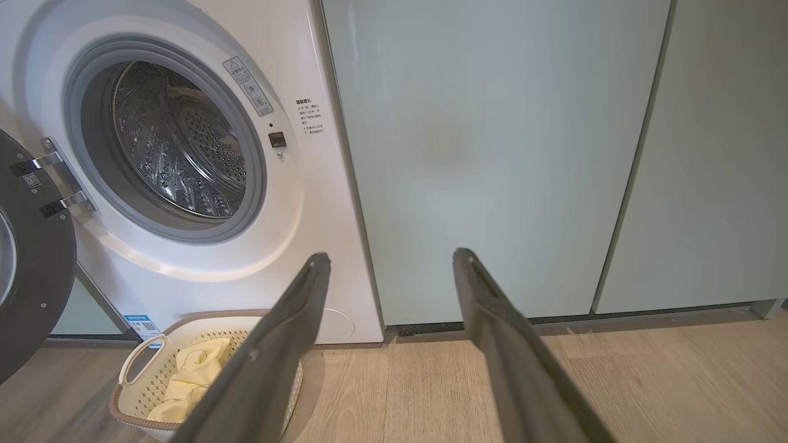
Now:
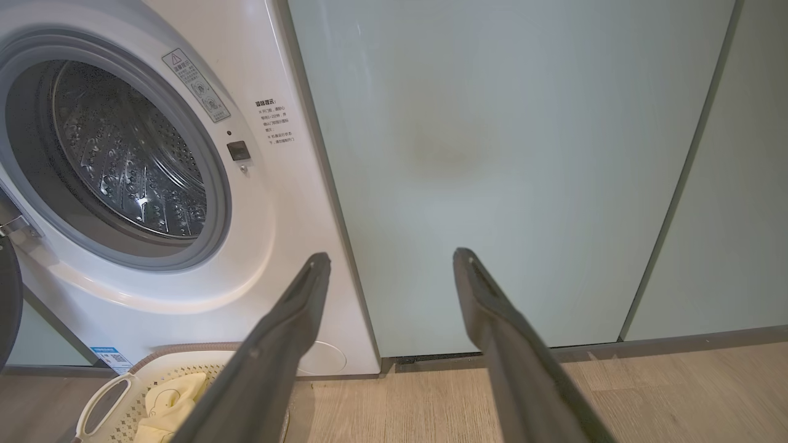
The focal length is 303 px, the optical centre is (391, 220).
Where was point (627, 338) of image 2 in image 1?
[597, 311]
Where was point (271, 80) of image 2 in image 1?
[309, 82]
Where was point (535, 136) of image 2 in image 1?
[514, 133]
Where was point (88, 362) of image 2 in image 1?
[119, 330]
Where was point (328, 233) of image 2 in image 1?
[346, 213]
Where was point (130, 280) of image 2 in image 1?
[169, 251]
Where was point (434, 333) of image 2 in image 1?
[432, 303]
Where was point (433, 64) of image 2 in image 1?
[435, 75]
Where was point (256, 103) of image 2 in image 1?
[296, 101]
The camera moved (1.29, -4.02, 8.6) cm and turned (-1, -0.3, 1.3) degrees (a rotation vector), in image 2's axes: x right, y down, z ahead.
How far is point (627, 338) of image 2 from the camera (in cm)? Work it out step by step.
Match in image 1: (597, 311)
Lens distortion: too large to triangulate
Estimated depth: about 50.2 cm
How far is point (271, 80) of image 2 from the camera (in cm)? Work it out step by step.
Match in image 1: (309, 82)
Lens distortion: small
Corrected for the turn = (309, 82) rotated by (1, 0.3, -1.3) degrees = (307, 78)
Disparity in x = 307 - 271 = 36 px
Pixels from centre = 307 - 391 = -84 px
Depth = (focal length * move right - pixels from centre * move ahead) / disparity = (303 * 1.29 - (-84) * 8.6) / 36 = (390.87 - (-722.4)) / 36 = 1113.27 / 36 = 30.9 cm
